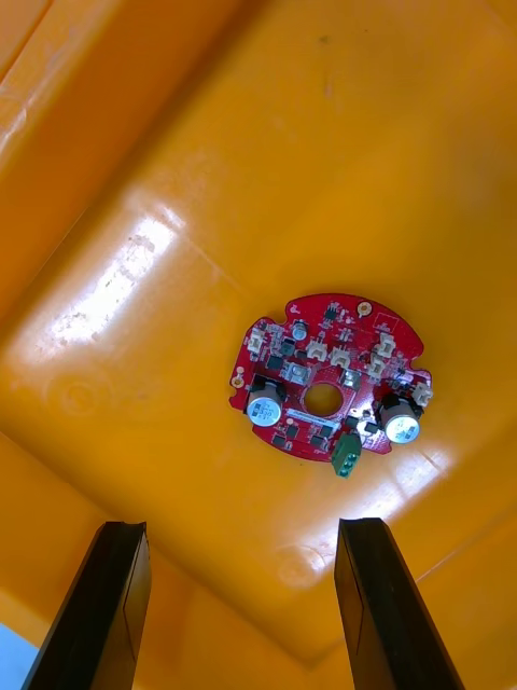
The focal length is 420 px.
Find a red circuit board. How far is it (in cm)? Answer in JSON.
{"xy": [358, 329], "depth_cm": 18.9}
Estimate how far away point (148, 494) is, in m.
0.234
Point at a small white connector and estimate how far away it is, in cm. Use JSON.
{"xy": [422, 394], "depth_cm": 19.1}
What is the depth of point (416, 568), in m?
0.238
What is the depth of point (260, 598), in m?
0.250
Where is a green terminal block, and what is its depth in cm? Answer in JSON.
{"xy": [347, 451], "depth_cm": 20.2}
